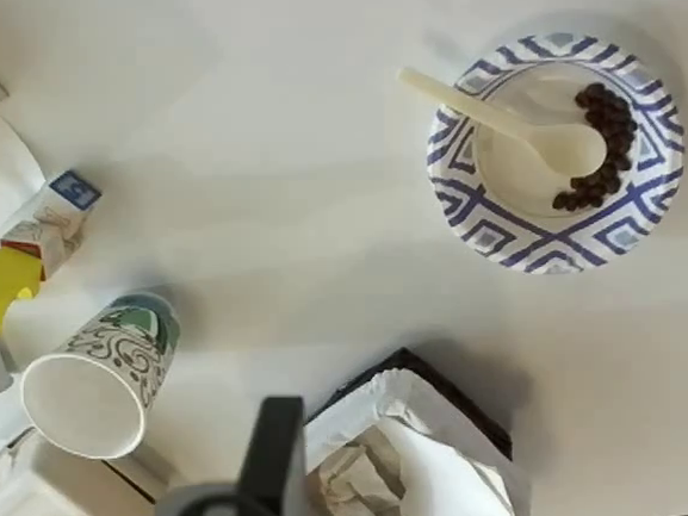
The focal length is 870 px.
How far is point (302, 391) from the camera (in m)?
0.699
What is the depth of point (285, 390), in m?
0.702
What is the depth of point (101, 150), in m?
0.614
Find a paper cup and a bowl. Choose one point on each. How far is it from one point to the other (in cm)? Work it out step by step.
Paper cup: at (92, 381), depth ~ 60.9 cm
Bowl: at (494, 182), depth ~ 57.4 cm
Gap across the image ~ 30.5 cm
Depth gap = 60.9 - 57.4 = 3.5 cm
Distance = sqrt(gap across the image**2 + depth gap**2) = sqrt(30.5**2 + 3.5**2) = 30.7 cm
